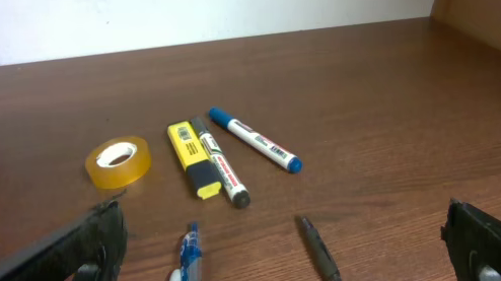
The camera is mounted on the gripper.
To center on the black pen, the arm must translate right.
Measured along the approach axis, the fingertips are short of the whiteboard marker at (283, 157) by 200 mm.
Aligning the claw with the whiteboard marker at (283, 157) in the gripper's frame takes 6 mm left and 118 mm down.
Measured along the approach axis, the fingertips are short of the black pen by 96 mm.
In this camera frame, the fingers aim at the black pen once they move down.
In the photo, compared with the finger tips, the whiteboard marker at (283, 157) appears higher.
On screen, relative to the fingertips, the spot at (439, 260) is lower.
